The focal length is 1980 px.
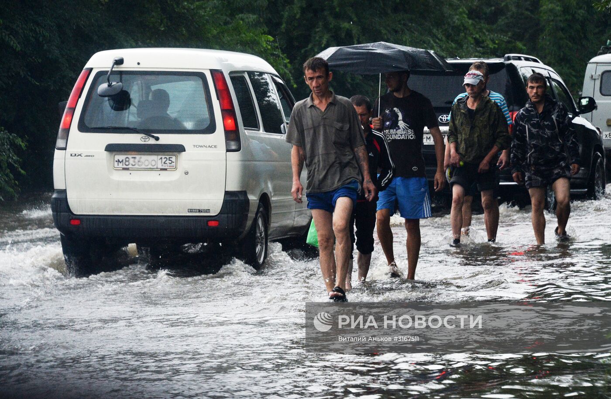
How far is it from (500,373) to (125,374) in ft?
6.03

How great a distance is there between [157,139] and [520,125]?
4.87m

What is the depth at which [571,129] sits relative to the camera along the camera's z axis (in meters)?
19.4

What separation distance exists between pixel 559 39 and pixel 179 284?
5826 centimetres

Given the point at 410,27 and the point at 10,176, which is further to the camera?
the point at 410,27

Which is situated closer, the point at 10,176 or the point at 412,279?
the point at 412,279

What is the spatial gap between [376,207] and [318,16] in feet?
115

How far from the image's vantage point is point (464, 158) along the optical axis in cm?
1981

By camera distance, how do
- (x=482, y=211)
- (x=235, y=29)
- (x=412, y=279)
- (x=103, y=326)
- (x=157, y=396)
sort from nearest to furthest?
1. (x=157, y=396)
2. (x=103, y=326)
3. (x=412, y=279)
4. (x=482, y=211)
5. (x=235, y=29)

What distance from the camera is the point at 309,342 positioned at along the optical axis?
11.0 metres

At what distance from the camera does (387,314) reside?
493 inches

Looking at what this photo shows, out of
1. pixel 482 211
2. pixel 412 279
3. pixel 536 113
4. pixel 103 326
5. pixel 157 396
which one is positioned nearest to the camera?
pixel 157 396

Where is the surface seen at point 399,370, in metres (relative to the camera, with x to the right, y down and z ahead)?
(0.46, 0.83, 9.63)

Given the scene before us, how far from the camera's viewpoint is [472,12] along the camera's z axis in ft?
261

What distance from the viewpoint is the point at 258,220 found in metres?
17.1

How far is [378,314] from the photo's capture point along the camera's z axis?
41.1ft

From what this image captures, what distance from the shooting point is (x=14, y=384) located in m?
9.39

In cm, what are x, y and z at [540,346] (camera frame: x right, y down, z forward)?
(125, 78, 1055)

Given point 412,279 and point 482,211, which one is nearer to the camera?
point 412,279

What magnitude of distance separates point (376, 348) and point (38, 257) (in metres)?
8.71

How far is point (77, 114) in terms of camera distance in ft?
53.5

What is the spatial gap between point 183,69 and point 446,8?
4159 centimetres

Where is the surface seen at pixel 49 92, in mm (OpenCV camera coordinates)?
(-4702, -1963, 36375)
